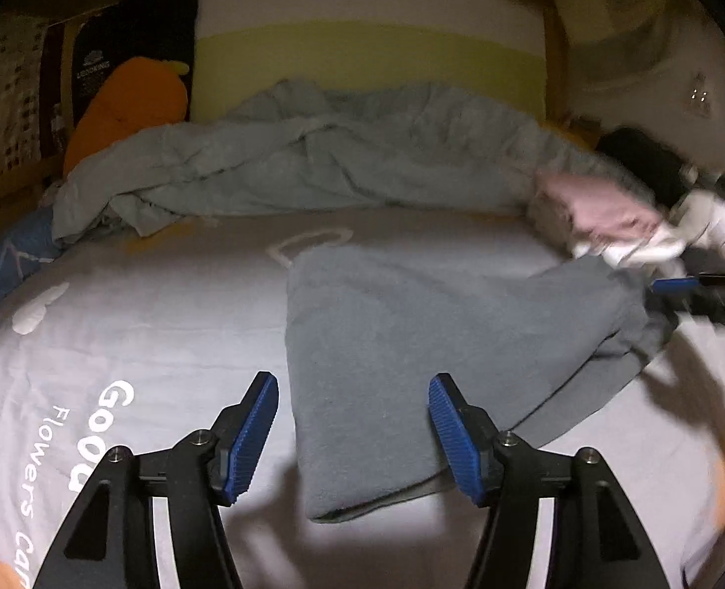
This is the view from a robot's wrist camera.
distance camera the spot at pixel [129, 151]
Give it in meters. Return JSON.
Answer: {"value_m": 0.475}
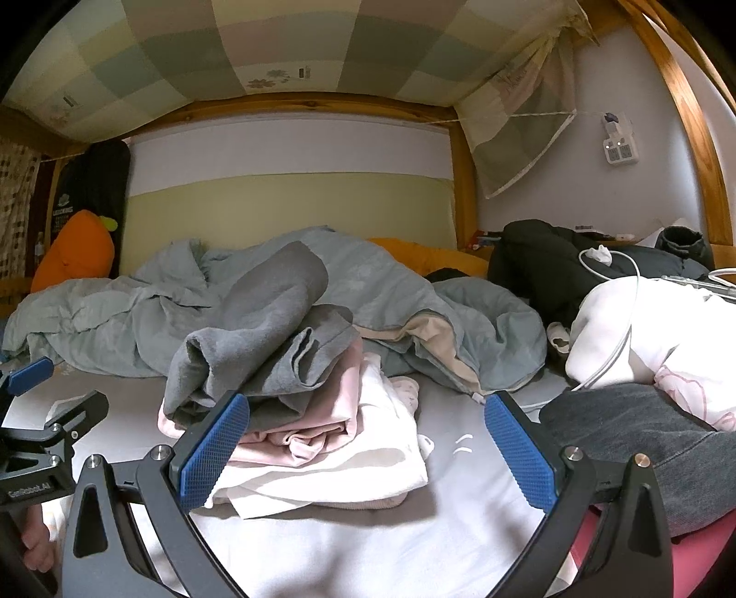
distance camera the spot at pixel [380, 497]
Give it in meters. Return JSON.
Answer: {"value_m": 0.144}
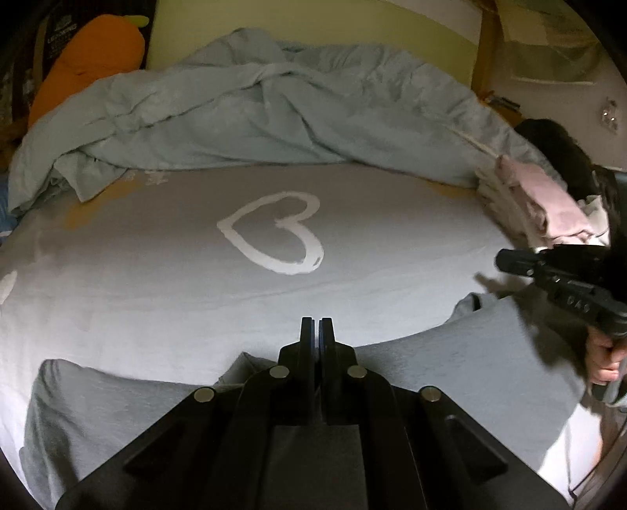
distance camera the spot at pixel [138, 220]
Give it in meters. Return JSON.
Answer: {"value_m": 0.229}
